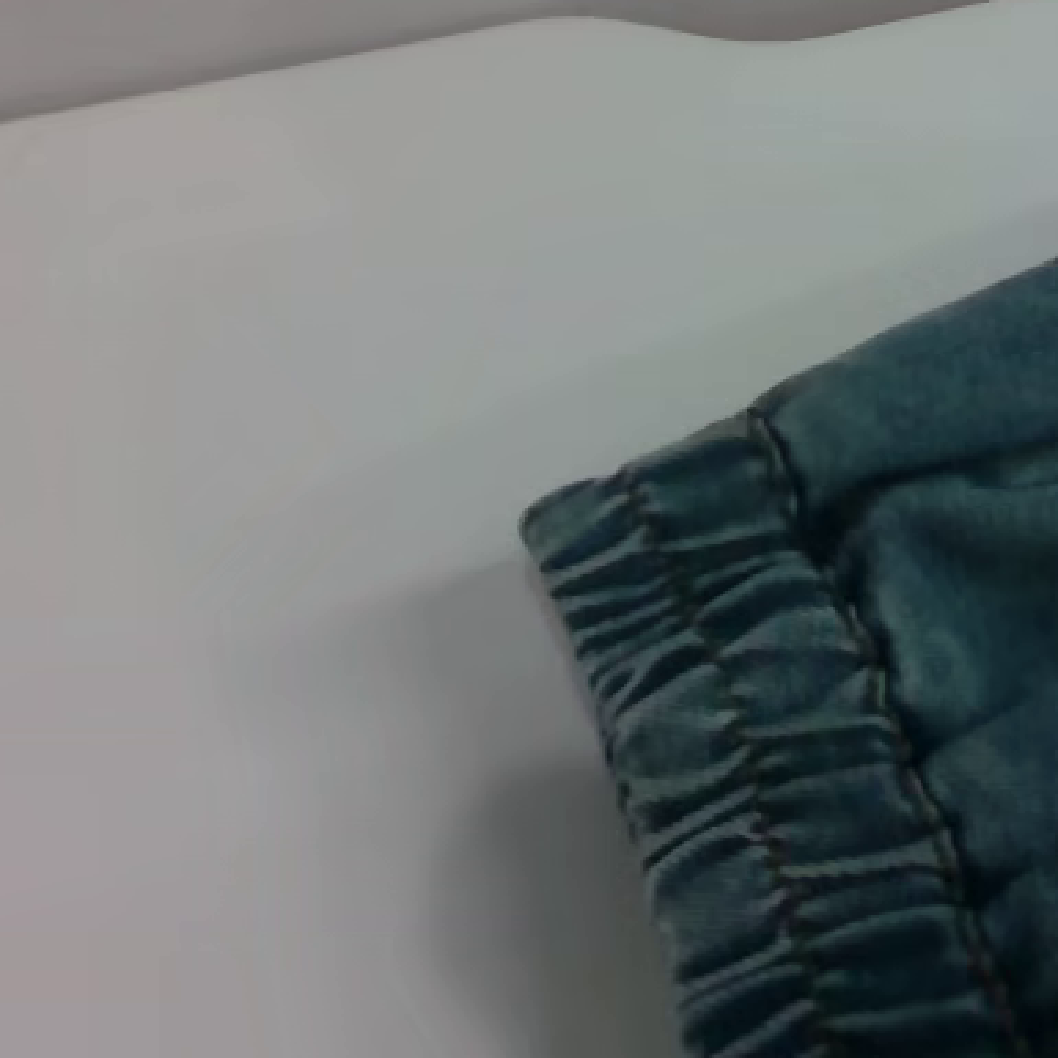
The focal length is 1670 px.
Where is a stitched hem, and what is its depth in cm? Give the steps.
Position in the image: (823, 932)
Edge pixels: (632, 826), (900, 728)
Apparent span = sqrt((900 - 632)**2 + (826 - 728)**2) = 285 px
True span ~ 4.3 cm
Depth = focal length * true span / apparent span = 1670 * 4.3 / 285 = 25.2 cm
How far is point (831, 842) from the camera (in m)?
0.24
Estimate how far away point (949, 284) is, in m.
0.32
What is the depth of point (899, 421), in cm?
28.2
